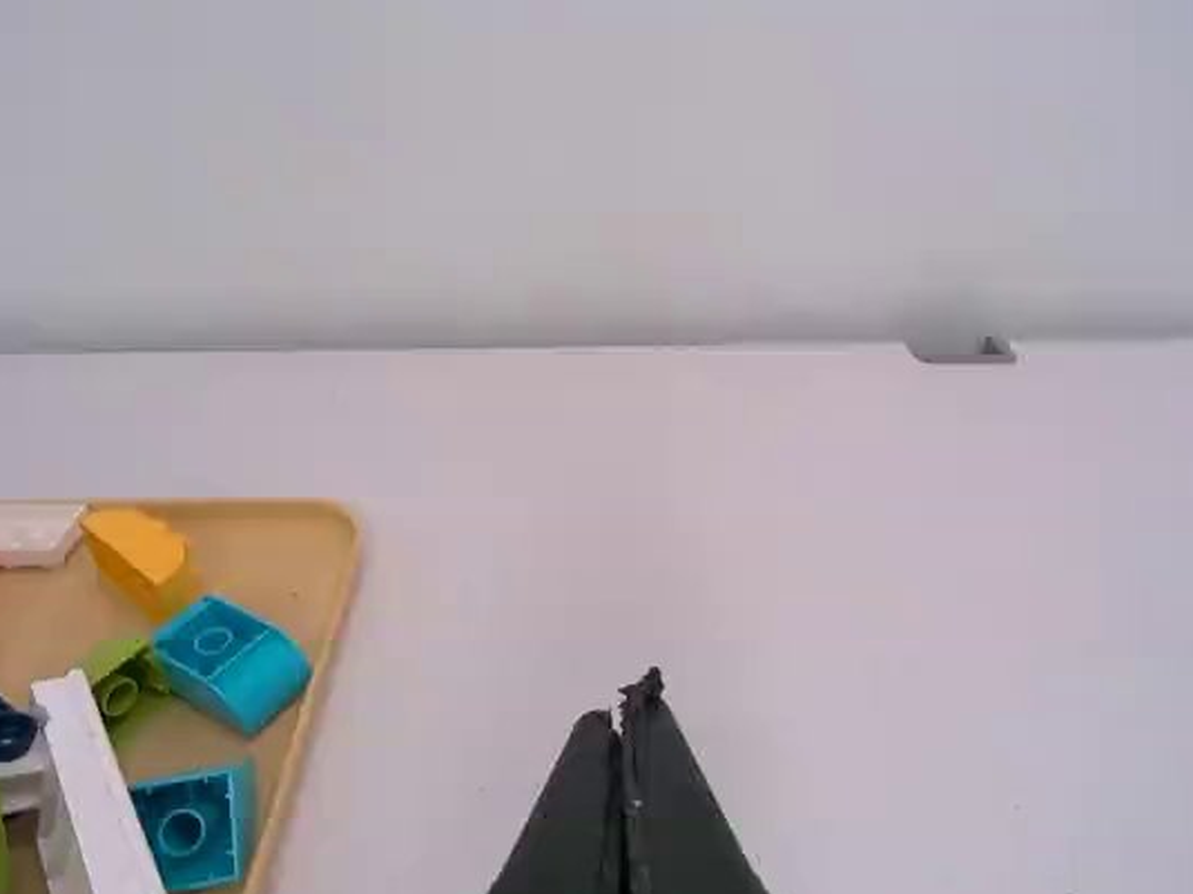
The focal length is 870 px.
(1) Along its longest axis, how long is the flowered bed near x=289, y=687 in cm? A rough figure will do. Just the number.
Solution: flowered bed not visible
(2) At which pixel can you see a blue block, and how far away, in cm?
Solution: x=233, y=663, 31 cm
